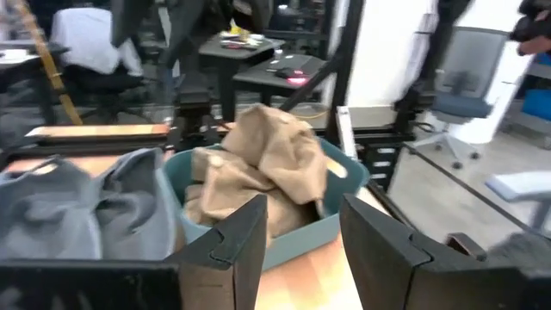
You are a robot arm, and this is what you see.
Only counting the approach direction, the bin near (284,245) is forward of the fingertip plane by 21.3cm.
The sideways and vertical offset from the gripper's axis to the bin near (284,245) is 0.3cm to the left and 18.2cm down.
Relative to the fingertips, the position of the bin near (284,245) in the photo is lower.
